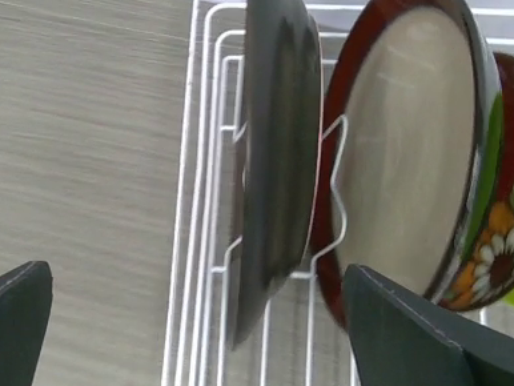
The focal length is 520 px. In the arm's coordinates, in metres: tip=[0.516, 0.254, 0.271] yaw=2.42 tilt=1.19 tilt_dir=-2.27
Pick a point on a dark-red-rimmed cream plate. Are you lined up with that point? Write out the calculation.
Dark-red-rimmed cream plate: pixel (416, 80)
Where the gripper would land if lowered straight down: (222, 339)
Gap right in the picture ≈ 0.109 m
Gap up in the picture ≈ 0.123 m
Picture right, in the arm's axes = (cos(yaw), sin(yaw)) = (cos(2.42), sin(2.42)) = (-0.751, 0.661)
Picture up, in the arm's axes = (-sin(yaw), cos(yaw)) = (-0.661, -0.751)
Move = gap right × picture right + gap up × picture up = 0.109 × (-0.751, 0.661) + 0.123 × (-0.661, -0.751) = (-0.163, -0.020) m
Goal = tip + move = (0.516, 0.254) + (-0.163, -0.020) = (0.353, 0.234) m
Distance to move = √((-0.163)² + (-0.020)²) = 0.164 m
Lined up (within 0.02 m)? 0.164 ≥ 0.02, so no
